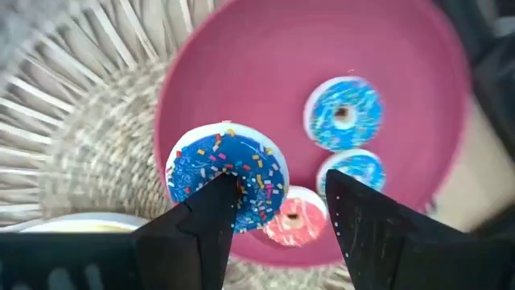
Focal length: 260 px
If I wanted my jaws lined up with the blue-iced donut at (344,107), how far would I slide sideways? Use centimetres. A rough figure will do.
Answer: My estimate is 4 centimetres to the right.
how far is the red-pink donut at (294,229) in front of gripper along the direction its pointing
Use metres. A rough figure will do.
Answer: Looks like 0.06 metres.
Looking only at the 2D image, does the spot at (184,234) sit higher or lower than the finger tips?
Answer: The spot at (184,234) is lower in the 2D image.
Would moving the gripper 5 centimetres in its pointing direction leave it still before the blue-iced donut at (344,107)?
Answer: Yes
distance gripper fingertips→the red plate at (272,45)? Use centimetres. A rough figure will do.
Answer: It's 9 centimetres.
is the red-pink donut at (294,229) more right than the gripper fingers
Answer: Yes
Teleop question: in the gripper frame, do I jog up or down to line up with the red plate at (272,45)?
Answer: Shift up.
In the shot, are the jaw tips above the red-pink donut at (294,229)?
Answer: Yes.
